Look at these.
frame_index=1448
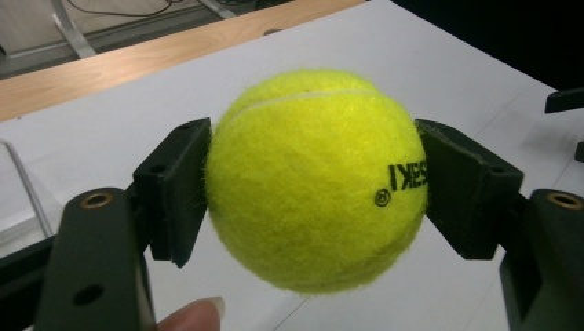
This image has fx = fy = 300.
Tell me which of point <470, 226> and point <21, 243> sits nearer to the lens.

point <470, 226>

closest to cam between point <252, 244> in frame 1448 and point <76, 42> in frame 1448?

point <252, 244> in frame 1448

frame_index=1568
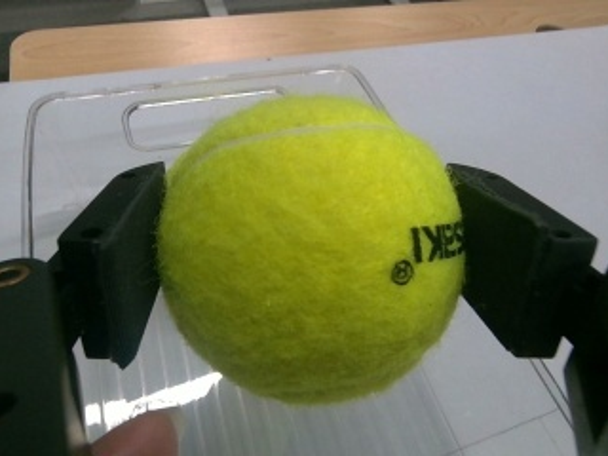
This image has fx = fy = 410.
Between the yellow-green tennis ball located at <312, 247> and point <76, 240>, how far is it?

4.2 cm

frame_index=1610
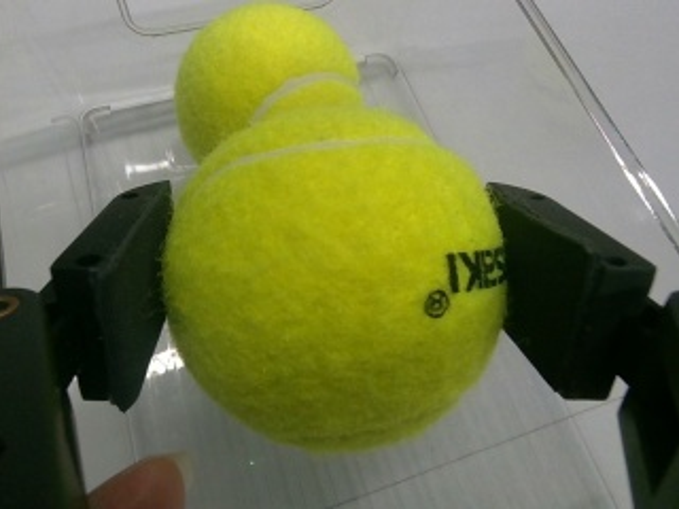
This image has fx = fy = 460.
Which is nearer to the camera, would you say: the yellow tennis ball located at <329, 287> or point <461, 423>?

the yellow tennis ball located at <329, 287>

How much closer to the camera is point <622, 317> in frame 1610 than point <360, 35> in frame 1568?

34.0 cm

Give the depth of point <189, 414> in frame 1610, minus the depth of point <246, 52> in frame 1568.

-22.4 cm

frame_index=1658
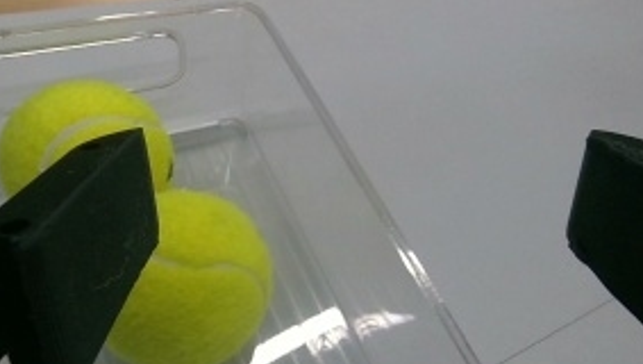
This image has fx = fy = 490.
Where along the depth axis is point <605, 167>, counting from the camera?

8.5 cm

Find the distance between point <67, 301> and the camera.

7.0 cm

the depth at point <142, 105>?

19.6 cm

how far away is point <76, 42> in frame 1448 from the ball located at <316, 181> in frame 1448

181.2 cm

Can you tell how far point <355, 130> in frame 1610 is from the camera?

8.5 cm

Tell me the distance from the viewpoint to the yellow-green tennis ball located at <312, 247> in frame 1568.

7.5 cm

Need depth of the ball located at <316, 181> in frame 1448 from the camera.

7.4 cm

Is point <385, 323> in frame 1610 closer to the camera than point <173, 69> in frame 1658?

yes

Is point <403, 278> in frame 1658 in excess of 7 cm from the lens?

yes

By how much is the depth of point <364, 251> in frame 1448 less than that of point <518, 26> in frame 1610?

17.5 cm

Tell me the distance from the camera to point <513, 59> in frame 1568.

39.8 cm

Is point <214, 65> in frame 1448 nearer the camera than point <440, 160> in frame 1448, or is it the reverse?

point <440, 160> in frame 1448

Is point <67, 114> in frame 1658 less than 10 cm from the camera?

no

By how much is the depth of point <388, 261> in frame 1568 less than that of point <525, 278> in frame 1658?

18.1 cm

